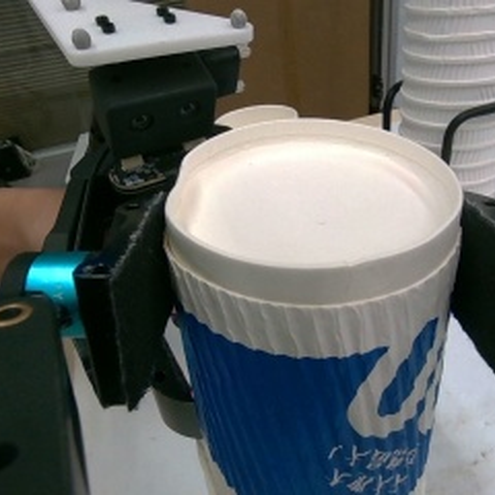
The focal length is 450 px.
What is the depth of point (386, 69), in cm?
189.9
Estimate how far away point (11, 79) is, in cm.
226.2
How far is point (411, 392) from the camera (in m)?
0.089
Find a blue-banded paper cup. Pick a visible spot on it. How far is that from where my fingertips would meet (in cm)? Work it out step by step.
Where the fingertips would meet: at (307, 280), depth ≈ 11.2 cm
Blue-banded paper cup: at (312, 207), depth ≈ 8.8 cm
Ahead = object depth − fingertip depth = 8.8 − 11.2 = -2.4 cm
Right of the fingertips ≈ -0.1 cm
Down from the fingertips ≈ -1.6 cm
Total distance = √(ahead² + right² + down²) = √((-2.4)² + (-0.1)² + (-1.6)²) = 2.9 cm
